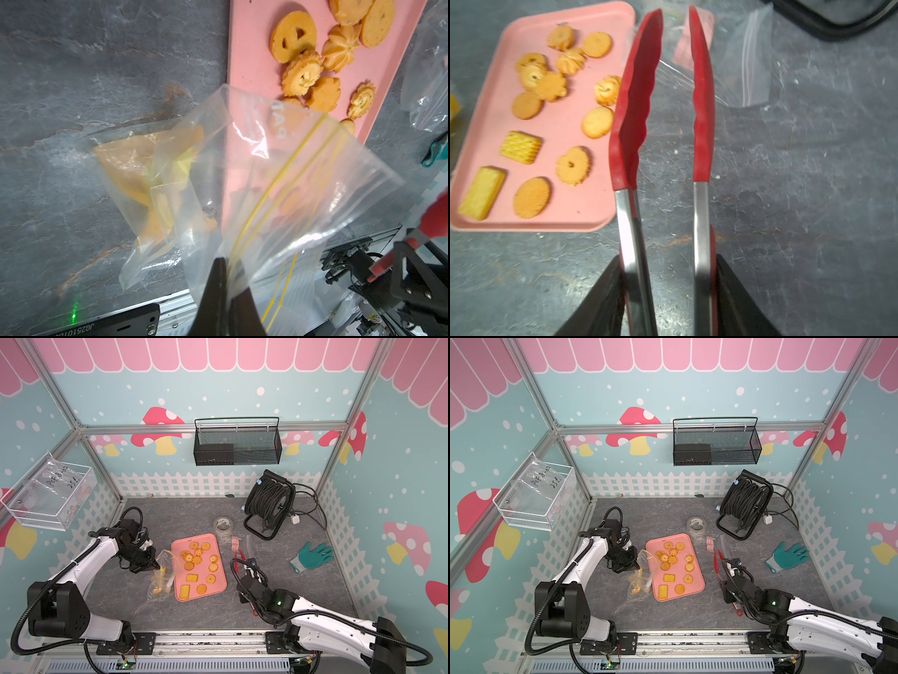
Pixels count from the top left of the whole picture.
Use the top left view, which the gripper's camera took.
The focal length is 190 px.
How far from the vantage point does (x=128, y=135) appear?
5.70 inches

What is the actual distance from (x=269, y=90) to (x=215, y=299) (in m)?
0.16

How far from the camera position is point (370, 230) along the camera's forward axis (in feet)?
1.75

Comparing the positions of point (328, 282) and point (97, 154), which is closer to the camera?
point (97, 154)

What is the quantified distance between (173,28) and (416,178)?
0.66 metres

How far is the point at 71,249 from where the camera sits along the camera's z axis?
0.17 metres

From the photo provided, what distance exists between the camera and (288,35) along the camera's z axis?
0.482 feet

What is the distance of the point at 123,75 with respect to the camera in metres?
0.12

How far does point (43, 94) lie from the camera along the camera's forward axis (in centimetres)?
11.3

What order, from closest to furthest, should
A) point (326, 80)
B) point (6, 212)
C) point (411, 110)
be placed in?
point (6, 212), point (326, 80), point (411, 110)

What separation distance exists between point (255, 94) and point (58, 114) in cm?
14.7

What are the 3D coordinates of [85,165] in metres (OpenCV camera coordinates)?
(-0.105, -0.002, 0.142)

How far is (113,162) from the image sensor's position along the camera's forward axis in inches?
5.91

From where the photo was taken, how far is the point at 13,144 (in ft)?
0.39

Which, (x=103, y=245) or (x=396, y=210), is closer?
(x=103, y=245)

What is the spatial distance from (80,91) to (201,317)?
0.14 metres

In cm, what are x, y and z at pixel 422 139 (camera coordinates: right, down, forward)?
(41.2, -5.7, 38.3)
